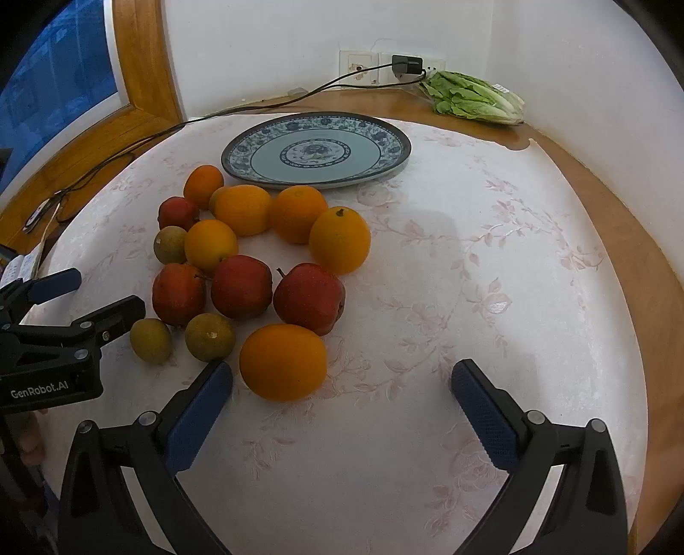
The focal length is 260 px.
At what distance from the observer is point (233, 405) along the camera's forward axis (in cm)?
10.3

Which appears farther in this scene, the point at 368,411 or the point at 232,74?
the point at 232,74

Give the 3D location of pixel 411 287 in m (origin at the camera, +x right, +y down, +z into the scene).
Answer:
(0.038, 0.000, 0.141)

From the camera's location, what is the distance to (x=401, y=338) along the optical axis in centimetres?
12.3

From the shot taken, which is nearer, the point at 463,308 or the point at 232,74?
the point at 463,308

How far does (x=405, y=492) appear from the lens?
0.082 m

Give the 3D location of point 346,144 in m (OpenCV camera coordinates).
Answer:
(0.004, -0.142, 0.236)

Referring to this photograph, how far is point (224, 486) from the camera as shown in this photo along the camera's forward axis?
80mm

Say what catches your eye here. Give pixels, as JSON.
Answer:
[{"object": "cable", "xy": [128, 147]}]

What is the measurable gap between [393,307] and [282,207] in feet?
0.271

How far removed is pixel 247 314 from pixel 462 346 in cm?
10.5

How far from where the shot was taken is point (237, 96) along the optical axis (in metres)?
0.391

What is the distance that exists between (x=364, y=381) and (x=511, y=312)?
0.310 feet

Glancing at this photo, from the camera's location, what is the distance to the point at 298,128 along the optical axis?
0.261m

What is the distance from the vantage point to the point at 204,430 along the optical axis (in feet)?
0.249

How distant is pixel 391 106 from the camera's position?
36.4 centimetres

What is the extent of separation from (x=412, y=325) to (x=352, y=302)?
0.109ft

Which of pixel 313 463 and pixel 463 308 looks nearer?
pixel 313 463
